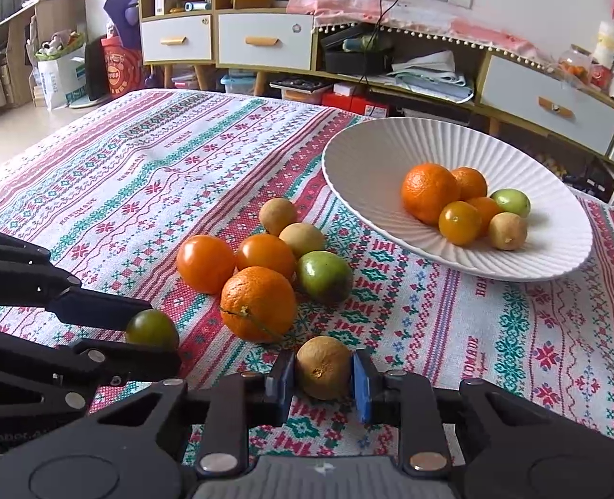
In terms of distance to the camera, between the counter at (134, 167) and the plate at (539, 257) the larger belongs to the counter.
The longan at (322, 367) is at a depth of 13 cm.
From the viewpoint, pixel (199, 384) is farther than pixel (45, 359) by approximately 7 cm.
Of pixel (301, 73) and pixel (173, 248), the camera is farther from pixel (301, 73).
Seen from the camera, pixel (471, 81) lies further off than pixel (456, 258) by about 79 cm.
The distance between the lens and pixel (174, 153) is 33 cm.
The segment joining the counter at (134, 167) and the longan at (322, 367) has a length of 27 cm.
